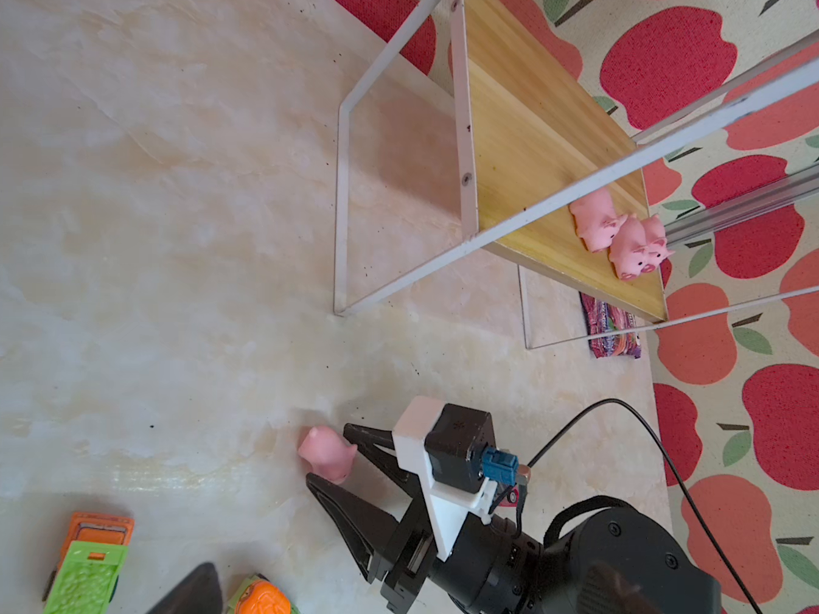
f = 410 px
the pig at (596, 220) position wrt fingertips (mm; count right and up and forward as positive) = [151, 29, 254]
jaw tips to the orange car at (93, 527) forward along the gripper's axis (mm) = 93
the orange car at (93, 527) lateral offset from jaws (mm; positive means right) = -161
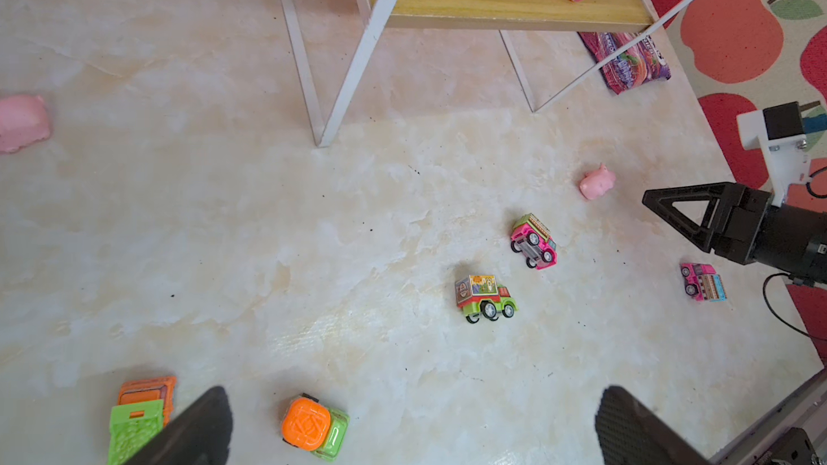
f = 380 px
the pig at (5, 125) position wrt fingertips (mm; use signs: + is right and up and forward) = [-264, 10, 179]
